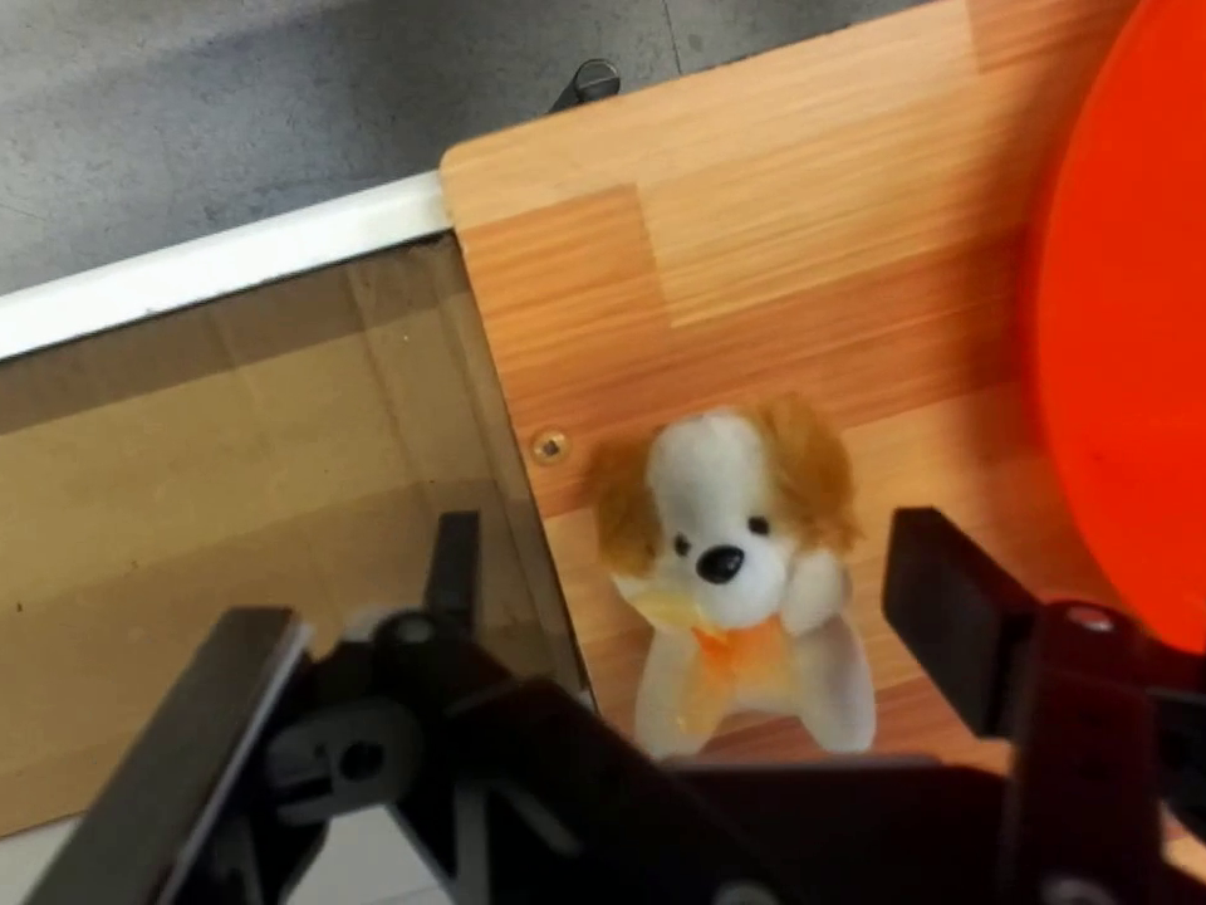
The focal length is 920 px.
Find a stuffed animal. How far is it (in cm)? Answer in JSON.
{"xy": [725, 523], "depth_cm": 15.3}
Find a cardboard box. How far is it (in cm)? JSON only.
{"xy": [11, 526], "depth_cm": 27.7}
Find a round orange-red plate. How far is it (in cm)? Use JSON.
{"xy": [1189, 234], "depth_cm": 18.5}
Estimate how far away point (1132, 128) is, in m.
0.18
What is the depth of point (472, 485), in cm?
28.3
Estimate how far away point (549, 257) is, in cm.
18.1
